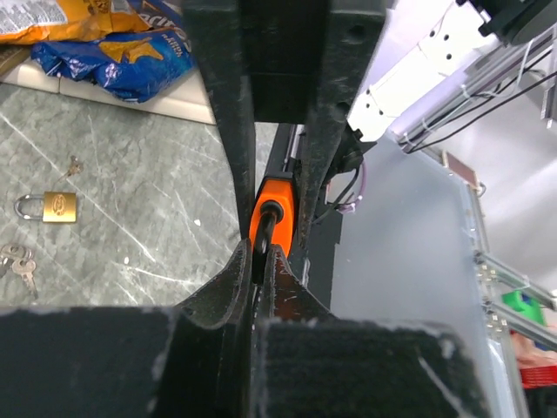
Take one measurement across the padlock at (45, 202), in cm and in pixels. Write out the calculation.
Physical span ≈ 3.3 cm
Edges: (45, 192), (45, 221)
Span in pixels = 221 − 192 = 29 px
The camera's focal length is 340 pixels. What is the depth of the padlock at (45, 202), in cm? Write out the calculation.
Depth = focal length × physical span / span in pixels = 340 × 3.3 / 29 = 38.7 cm
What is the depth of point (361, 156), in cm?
51.1
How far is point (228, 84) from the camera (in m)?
0.14
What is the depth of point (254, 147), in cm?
17.1
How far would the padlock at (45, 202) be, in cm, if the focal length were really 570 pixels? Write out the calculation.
Depth = focal length × physical span / span in pixels = 570 × 3.3 / 29 = 64.9 cm
